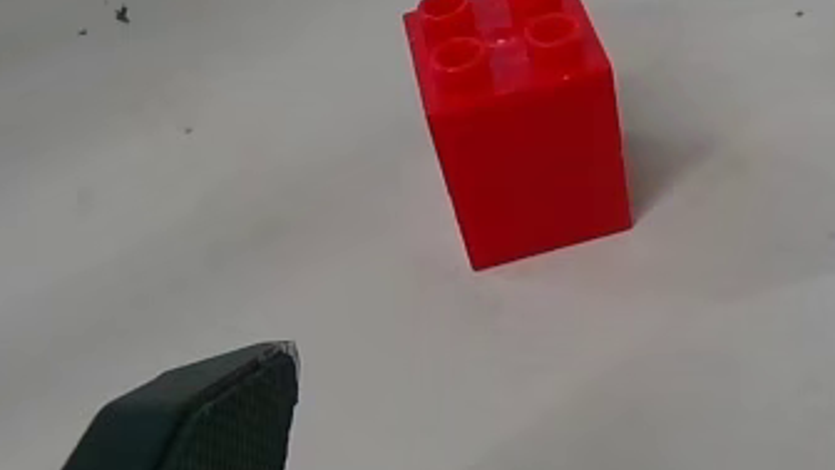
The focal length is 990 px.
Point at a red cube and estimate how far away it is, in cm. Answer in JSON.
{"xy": [523, 118], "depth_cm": 15.6}
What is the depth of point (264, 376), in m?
0.09
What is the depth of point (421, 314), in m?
0.17
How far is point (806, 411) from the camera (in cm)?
14.0
